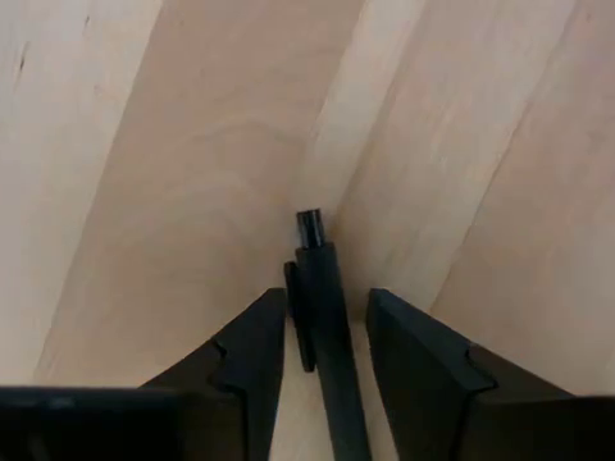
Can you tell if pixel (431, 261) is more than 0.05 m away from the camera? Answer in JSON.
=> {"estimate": true}
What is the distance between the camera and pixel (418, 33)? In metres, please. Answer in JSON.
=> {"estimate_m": 0.094}
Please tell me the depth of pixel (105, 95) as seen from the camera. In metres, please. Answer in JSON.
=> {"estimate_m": 0.099}
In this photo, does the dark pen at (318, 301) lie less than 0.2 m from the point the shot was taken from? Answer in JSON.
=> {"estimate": true}
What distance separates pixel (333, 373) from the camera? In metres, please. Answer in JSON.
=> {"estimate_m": 0.099}
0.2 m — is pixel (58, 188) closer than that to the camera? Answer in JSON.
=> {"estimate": true}
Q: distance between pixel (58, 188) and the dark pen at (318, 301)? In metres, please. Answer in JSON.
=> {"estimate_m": 0.071}
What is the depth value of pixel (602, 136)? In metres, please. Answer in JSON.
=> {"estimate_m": 0.095}
